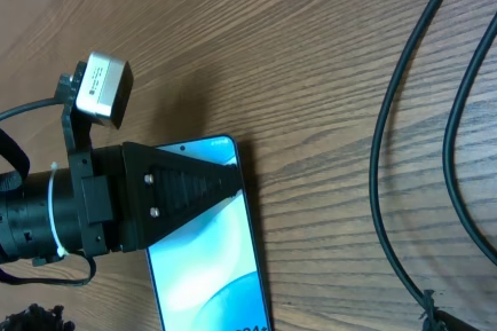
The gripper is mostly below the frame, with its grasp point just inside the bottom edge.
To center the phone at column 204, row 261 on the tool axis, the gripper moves 2.9 centimeters left and 8.8 centimeters down.
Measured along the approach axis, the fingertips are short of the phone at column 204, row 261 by 15.4 centimeters.
